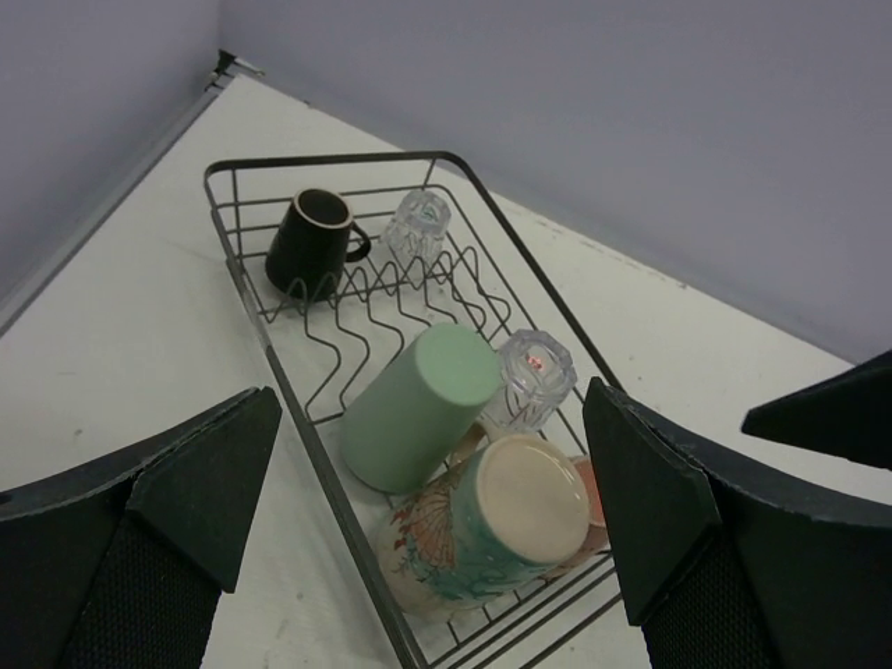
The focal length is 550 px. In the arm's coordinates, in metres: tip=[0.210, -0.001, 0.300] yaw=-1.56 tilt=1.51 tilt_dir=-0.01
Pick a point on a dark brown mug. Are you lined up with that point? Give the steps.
Dark brown mug: pixel (311, 240)
Going straight down, the gripper lands at: (274, 625)
Gap right in the picture ≈ -0.035 m (measured parallel to the ground, though from here the point appears right of the landing spot)
Gap up in the picture ≈ 0.253 m
Picture right, in the arm's axes = (cos(yaw), sin(yaw)) = (cos(-1.56), sin(-1.56)) = (0.011, -1.000)
Picture up, in the arm's axes = (-sin(yaw), cos(yaw)) = (1.000, 0.011)
Move = gap right · picture right + gap up · picture up = -0.035 · (0.011, -1.000) + 0.253 · (1.000, 0.011) = (0.253, 0.038) m
New position = tip + move = (0.210, -0.001) + (0.253, 0.038) = (0.463, 0.037) m
Length of the move = √(0.253² + 0.038²) = 0.256 m
Lined up (within 0.02 m)? 0.256 ≥ 0.02, so no
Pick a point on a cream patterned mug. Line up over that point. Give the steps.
Cream patterned mug: pixel (495, 537)
Going straight down, the gripper lands at: (274, 625)
Gap right in the picture ≈ 0.084 m
Gap up in the picture ≈ 0.019 m
Picture right, in the arm's axes = (cos(yaw), sin(yaw)) = (cos(-1.56), sin(-1.56)) = (0.011, -1.000)
Picture up, in the arm's axes = (-sin(yaw), cos(yaw)) = (1.000, 0.011)
Move = gap right · picture right + gap up · picture up = 0.084 · (0.011, -1.000) + 0.019 · (1.000, 0.011) = (0.020, -0.084) m
New position = tip + move = (0.210, -0.001) + (0.020, -0.084) = (0.230, -0.085) m
Length of the move = √(0.020² + (-0.084)²) = 0.086 m
Lined up before moving (within 0.02 m)? 0.086 ≥ 0.02, so no
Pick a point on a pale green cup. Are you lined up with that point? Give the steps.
Pale green cup: pixel (418, 407)
Going straight down, the gripper lands at: (274, 625)
Gap right in the picture ≈ 0.047 m
Gap up in the picture ≈ 0.100 m
Picture right, in the arm's axes = (cos(yaw), sin(yaw)) = (cos(-1.56), sin(-1.56)) = (0.011, -1.000)
Picture up, in the arm's axes = (-sin(yaw), cos(yaw)) = (1.000, 0.011)
Move = gap right · picture right + gap up · picture up = 0.047 · (0.011, -1.000) + 0.100 · (1.000, 0.011) = (0.101, -0.046) m
New position = tip + move = (0.210, -0.001) + (0.101, -0.046) = (0.311, -0.047) m
Length of the move = √(0.101² + (-0.046)²) = 0.111 m
Lined up (within 0.02 m)? 0.111 ≥ 0.02, so no
